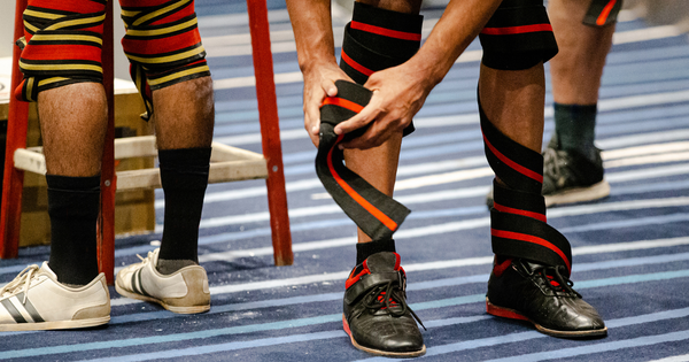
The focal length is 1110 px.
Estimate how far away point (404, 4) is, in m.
1.714
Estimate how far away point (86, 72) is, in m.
1.763
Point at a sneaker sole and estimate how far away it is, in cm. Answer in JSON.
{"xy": [540, 328], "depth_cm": 177.1}
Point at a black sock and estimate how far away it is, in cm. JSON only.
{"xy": [183, 200], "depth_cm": 190.5}
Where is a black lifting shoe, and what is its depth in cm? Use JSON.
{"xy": [541, 300], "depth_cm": 177.0}
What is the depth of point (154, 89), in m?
1.891
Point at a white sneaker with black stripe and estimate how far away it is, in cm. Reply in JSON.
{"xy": [165, 286], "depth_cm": 188.3}
